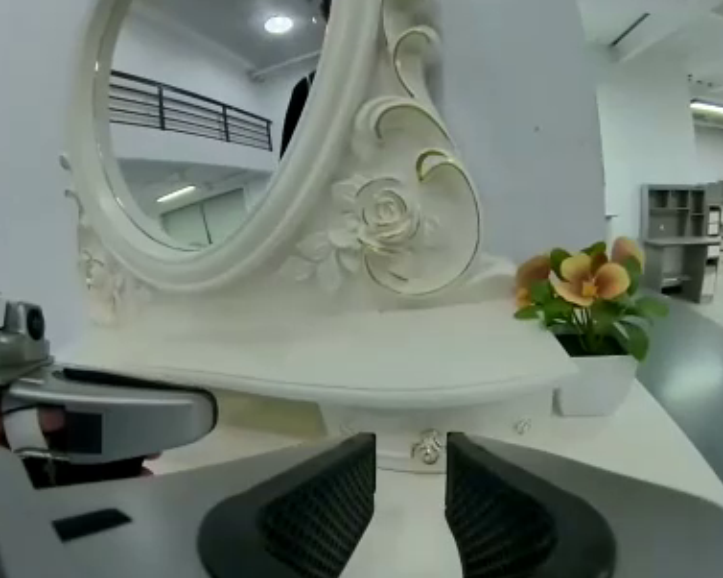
whether the spot at x=507, y=91 is farther from the viewer than the spot at x=340, y=532
Yes or no? Answer: Yes.
Find a round metal knob and give the pixel. Answer: x=426, y=454
Using depth, how far is the spot at x=236, y=181 from the spot at x=440, y=555? Reply in plain English. Answer: They're about 494cm apart.
